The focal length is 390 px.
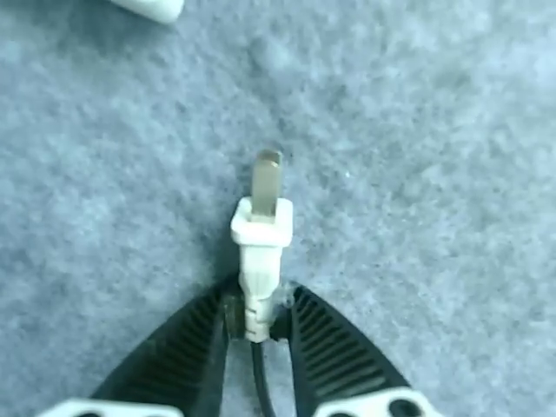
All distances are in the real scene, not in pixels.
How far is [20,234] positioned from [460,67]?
119 mm

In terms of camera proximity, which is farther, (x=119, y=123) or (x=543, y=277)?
(x=543, y=277)

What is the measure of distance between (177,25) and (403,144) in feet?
0.203

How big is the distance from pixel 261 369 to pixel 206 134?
0.073 metres

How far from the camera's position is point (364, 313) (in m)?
0.118

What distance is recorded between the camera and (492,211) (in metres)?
0.111

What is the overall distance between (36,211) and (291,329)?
0.071m

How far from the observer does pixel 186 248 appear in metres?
0.106

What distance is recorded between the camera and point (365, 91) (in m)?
0.097

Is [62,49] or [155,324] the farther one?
[155,324]

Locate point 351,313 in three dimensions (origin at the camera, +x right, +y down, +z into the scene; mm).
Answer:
(19, 31, 118)

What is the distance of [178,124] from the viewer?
95mm

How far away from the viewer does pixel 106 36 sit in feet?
0.291

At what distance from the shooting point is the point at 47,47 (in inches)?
3.47

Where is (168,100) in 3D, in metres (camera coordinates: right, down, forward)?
(-0.028, -0.026, 0.094)

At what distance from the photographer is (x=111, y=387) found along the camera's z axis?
78 mm

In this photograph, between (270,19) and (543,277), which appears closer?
(270,19)

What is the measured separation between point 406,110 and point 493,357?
86 mm

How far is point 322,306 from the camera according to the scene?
0.356 ft

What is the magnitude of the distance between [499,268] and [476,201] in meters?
0.023

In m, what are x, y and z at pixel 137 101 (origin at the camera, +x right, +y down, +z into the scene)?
(-0.036, -0.025, 0.093)
